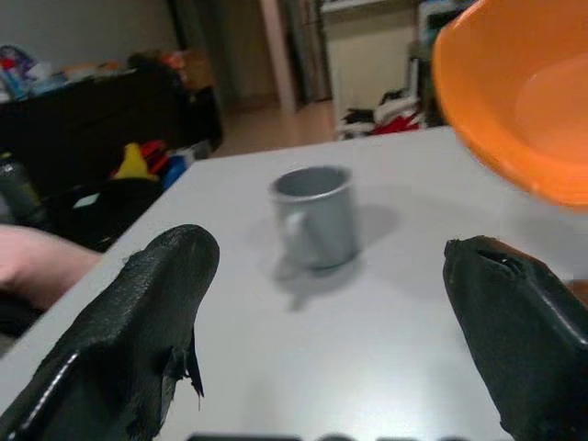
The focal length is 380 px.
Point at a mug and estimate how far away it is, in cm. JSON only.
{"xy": [317, 216], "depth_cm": 32.7}
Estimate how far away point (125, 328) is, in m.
0.060
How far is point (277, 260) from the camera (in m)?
0.385
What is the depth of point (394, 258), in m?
0.357
